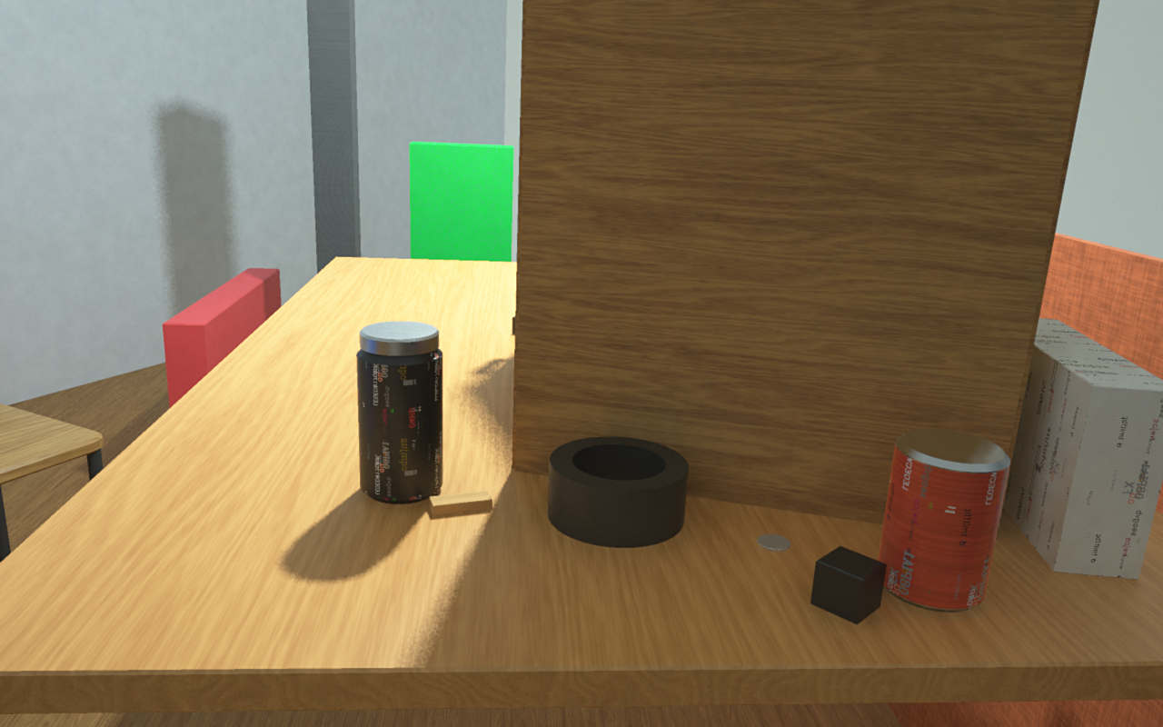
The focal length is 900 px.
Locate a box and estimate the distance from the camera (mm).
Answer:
[1087, 455], 652 mm

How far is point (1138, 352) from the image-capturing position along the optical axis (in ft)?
3.803

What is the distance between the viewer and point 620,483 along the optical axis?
0.684m

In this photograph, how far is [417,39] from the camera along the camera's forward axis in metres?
5.158

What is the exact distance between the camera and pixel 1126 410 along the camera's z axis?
640 mm

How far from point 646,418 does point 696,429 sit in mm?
44

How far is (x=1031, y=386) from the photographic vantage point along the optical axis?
74.5 centimetres

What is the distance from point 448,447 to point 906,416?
41.8 cm

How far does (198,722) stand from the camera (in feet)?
5.696

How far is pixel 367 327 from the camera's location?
0.732 metres

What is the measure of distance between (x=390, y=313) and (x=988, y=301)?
0.931m

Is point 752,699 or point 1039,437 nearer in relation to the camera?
point 752,699

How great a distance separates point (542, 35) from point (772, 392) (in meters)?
0.341

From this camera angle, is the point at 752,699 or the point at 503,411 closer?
the point at 752,699

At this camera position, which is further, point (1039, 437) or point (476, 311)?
point (476, 311)

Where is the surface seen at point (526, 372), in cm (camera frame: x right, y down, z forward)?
(-4.8, 0.8, 79.1)

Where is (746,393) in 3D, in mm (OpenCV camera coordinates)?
(137, 25, 746)

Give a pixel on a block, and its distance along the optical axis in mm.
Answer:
(848, 584), 596 mm

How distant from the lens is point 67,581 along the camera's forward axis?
60.7 centimetres
